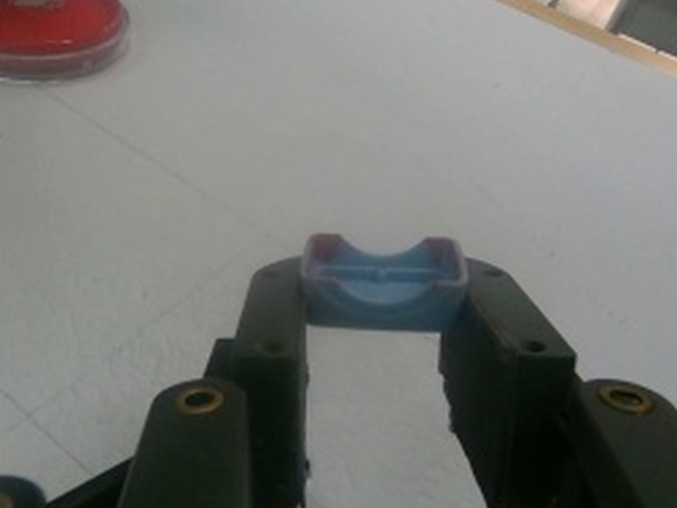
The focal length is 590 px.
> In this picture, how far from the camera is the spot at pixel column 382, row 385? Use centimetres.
16.4 centimetres
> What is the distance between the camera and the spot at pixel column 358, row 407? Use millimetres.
157 millimetres
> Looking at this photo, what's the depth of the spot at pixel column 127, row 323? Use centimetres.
16.1 centimetres
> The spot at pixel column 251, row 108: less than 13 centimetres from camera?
No
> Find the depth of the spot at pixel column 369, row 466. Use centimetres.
14.5 centimetres
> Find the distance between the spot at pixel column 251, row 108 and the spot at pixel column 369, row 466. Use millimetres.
162 millimetres
